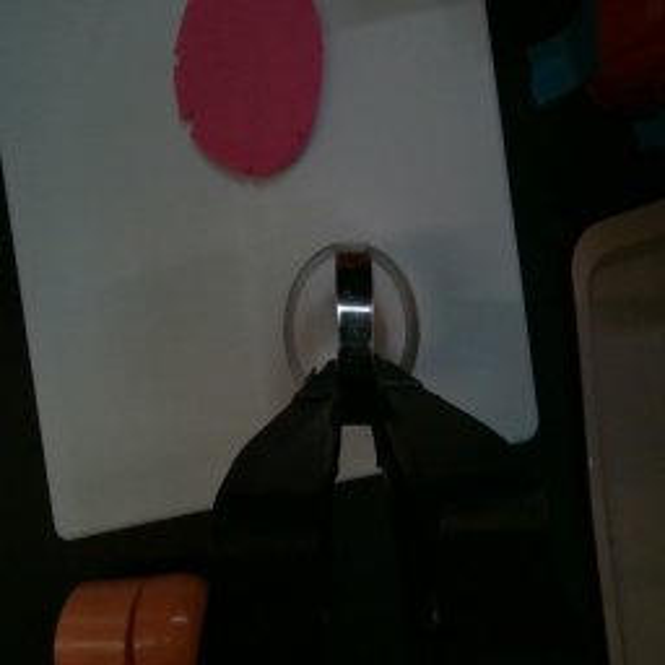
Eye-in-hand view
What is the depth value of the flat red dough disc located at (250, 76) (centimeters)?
22.2 centimeters
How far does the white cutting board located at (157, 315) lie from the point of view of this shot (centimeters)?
23.7 centimeters
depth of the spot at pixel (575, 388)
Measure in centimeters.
23.4 centimeters
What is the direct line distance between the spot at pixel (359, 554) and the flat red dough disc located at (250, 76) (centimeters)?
21.5 centimeters
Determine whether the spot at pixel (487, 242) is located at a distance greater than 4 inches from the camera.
Yes
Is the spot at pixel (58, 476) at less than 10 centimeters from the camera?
No
